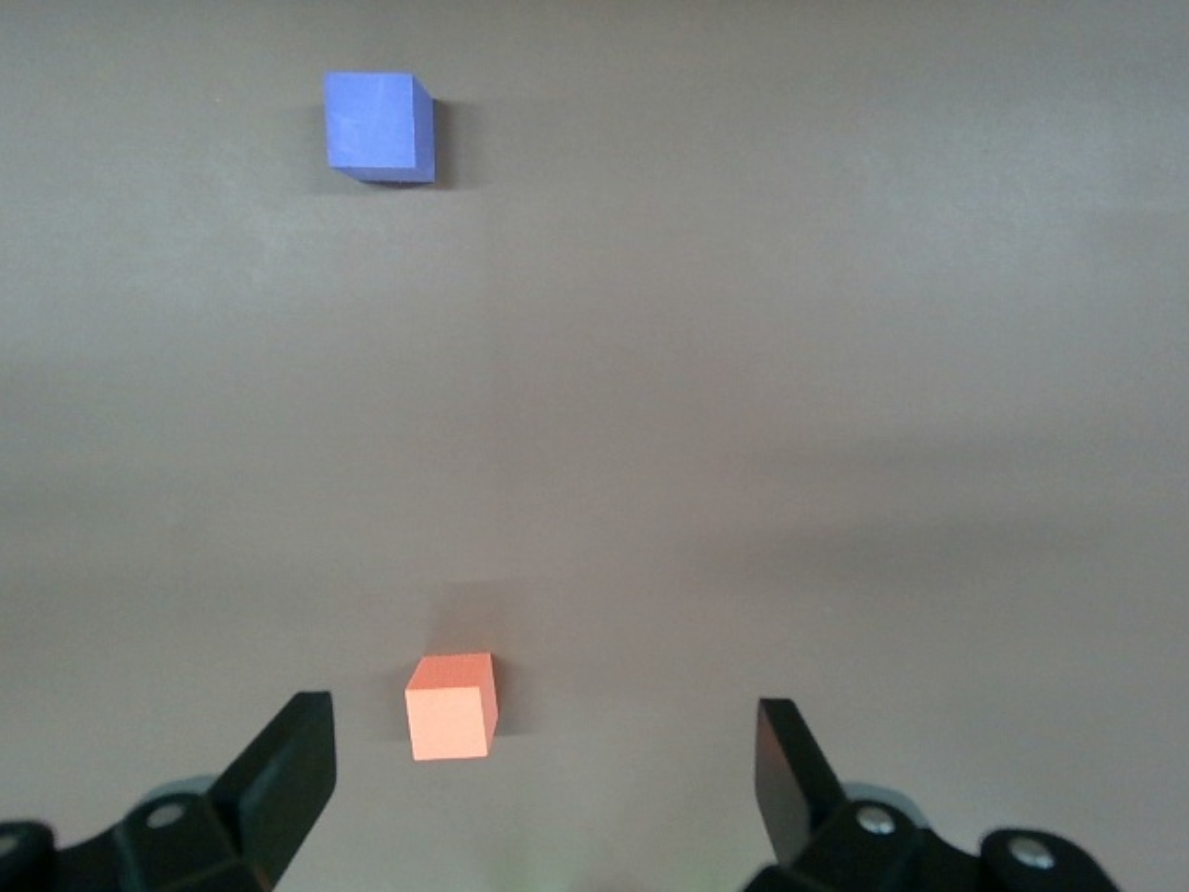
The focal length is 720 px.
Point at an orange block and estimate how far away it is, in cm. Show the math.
Pixel: (450, 707)
Edge pixels: (449, 654), (455, 759)
Span in the image = √((455 - 449)² + (759 - 654)²) = 105 px
Actual span ≈ 8.5 cm
Depth = focal length · actual span / span in the image = 720 · 8.5 / 105 = 58.3 cm
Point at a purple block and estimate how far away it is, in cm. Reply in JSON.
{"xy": [379, 125], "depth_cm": 48.1}
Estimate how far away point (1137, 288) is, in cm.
56.7
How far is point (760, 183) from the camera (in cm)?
54.9
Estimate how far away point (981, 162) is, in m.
0.55
